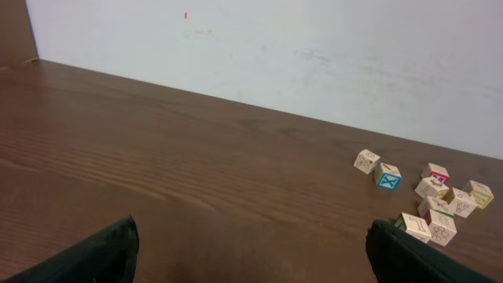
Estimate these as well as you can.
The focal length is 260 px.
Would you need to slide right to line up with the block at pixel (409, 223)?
yep
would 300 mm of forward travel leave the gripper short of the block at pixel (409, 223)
nope
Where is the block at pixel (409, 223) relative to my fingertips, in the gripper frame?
right: 199 mm, down: 162 mm, forward: 173 mm
